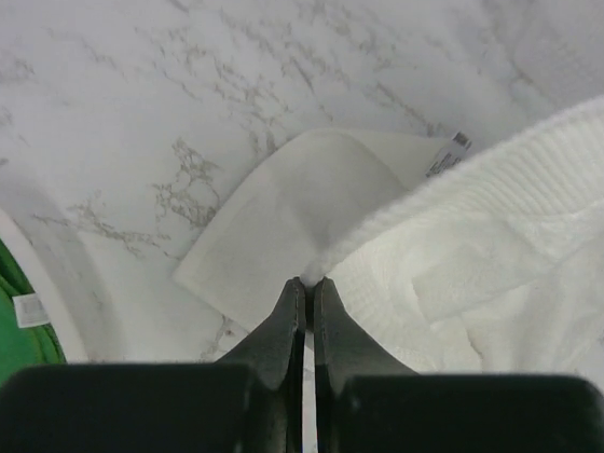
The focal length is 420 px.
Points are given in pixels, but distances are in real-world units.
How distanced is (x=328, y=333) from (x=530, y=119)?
52.5cm

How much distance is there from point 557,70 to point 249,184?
0.429 metres

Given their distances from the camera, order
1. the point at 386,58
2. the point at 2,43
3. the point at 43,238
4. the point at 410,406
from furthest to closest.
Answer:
the point at 386,58 > the point at 2,43 > the point at 43,238 > the point at 410,406

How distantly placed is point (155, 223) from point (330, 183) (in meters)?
0.176

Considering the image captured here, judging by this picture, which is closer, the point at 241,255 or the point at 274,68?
the point at 241,255

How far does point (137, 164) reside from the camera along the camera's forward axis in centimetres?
40.4

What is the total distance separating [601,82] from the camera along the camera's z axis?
1.801 ft

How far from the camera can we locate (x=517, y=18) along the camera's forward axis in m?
0.538

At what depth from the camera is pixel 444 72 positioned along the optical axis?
0.498 m

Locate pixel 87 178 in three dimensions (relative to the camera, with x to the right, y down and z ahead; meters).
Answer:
(-0.196, -0.044, 0.392)

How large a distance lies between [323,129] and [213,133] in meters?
0.114

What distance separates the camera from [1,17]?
404mm

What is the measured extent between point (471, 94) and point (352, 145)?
0.171 metres

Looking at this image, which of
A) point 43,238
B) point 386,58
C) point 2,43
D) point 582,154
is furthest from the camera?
point 386,58

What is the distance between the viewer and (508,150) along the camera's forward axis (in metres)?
0.163

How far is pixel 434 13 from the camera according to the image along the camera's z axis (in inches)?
20.12

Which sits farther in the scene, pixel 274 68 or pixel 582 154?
pixel 274 68

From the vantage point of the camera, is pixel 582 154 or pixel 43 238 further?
pixel 43 238

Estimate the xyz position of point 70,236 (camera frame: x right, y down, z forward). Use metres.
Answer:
(-0.206, 0.009, 0.380)

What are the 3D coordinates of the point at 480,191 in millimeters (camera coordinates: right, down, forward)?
(75, -15, 176)

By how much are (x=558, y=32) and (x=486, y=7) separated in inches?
4.25

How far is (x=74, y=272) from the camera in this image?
37.5 centimetres

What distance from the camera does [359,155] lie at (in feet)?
1.490
